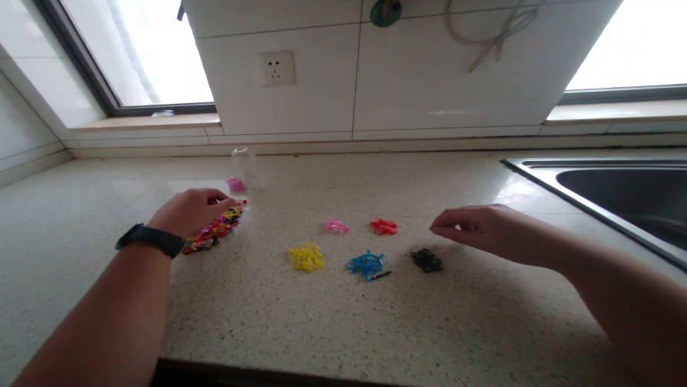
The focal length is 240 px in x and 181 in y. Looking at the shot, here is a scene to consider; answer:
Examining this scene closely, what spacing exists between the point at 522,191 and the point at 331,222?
37.0 cm

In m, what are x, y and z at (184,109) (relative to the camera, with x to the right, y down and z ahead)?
(-0.533, -0.375, 0.679)

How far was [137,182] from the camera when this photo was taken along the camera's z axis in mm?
498

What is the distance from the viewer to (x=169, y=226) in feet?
0.860

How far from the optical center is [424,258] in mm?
357

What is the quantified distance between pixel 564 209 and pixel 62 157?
50.72 inches

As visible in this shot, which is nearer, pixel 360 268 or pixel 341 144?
pixel 360 268

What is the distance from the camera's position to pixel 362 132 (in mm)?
650

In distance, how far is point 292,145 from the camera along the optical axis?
64.9 cm

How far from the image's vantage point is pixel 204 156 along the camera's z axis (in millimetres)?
657

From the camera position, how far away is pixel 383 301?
298 millimetres

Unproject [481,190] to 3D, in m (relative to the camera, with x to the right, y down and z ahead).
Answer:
(0.252, -0.012, 0.527)

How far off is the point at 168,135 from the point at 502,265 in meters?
0.818

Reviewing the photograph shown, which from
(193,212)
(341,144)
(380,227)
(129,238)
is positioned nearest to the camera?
(129,238)

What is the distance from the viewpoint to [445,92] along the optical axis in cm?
58.6

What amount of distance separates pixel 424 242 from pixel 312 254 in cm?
16.5

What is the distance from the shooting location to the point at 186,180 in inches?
20.07

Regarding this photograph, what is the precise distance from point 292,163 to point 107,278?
1.540 feet

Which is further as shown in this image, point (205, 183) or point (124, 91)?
point (124, 91)

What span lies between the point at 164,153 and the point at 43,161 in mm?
400

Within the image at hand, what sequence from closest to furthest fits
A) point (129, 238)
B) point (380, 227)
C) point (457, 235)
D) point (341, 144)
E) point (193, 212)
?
point (129, 238)
point (193, 212)
point (457, 235)
point (380, 227)
point (341, 144)

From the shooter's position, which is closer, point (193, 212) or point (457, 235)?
point (193, 212)

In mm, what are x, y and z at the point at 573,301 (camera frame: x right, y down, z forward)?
(234, 148, 328)
